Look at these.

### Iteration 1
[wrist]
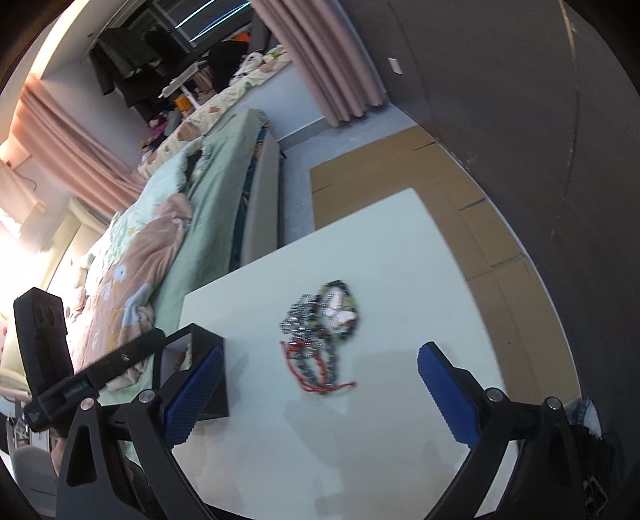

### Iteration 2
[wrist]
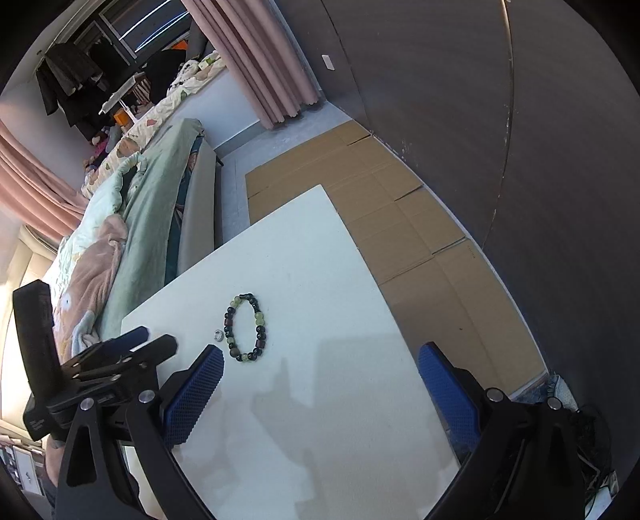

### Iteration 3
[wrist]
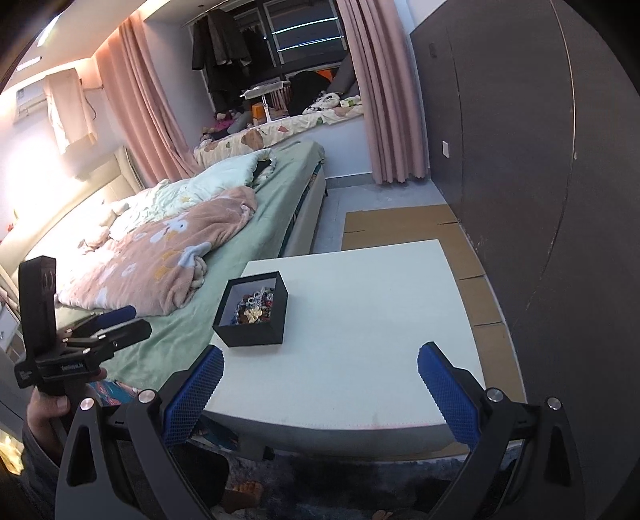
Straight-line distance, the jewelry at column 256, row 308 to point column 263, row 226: 39.5 cm.
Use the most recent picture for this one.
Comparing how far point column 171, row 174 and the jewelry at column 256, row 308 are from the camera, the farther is point column 171, row 174.
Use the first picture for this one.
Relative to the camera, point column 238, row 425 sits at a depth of 24.3 cm.
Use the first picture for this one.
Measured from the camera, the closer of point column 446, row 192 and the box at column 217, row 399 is the box at column 217, row 399.
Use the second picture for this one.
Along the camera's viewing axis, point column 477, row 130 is 37.2 cm out.
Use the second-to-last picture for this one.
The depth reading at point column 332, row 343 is 19.8 cm.
